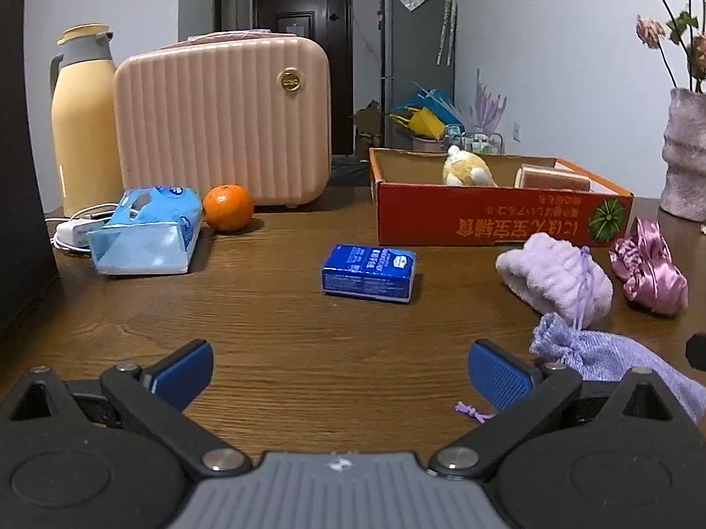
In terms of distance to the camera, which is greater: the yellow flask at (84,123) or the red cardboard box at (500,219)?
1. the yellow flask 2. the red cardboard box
1
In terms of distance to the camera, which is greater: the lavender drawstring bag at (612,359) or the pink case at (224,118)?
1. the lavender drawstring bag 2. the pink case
2
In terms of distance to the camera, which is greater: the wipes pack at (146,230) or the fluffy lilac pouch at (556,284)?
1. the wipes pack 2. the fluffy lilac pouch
1
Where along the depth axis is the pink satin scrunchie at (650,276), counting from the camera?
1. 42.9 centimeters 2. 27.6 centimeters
2
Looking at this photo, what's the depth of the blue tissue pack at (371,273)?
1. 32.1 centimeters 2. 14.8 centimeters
1
